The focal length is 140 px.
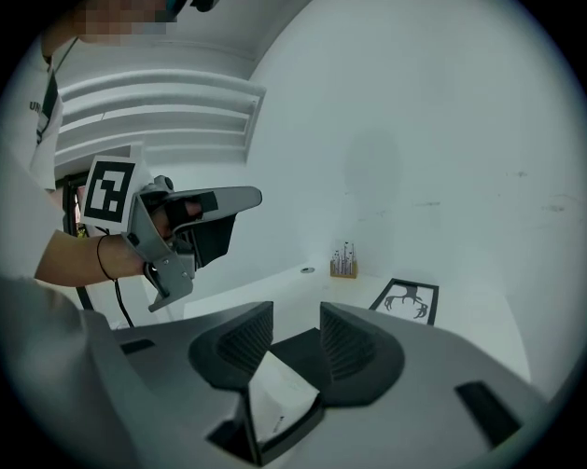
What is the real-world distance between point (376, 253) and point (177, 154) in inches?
56.33

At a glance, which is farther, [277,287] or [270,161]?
[270,161]

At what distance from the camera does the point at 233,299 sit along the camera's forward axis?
42.9 cm

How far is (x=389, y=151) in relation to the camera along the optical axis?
334 millimetres

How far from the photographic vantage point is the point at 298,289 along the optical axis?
0.460 metres

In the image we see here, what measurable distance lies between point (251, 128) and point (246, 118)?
18.2 cm

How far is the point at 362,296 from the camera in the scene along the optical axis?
36.1 centimetres

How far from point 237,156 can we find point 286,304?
1.239m

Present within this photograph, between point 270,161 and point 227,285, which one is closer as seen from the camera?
point 270,161

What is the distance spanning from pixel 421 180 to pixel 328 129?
396mm

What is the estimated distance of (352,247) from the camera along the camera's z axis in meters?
0.490

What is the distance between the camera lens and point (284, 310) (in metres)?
0.354

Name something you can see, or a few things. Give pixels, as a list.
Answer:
- tissue [276, 397]
- black box [299, 356]

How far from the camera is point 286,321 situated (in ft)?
1.023

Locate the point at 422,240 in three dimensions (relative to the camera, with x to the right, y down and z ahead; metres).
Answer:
(0.359, 0.016, 0.311)

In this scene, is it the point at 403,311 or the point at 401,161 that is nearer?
the point at 403,311

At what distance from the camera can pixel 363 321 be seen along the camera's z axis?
0.201 ft

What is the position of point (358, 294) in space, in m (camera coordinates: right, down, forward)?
(0.191, 0.175, 0.372)
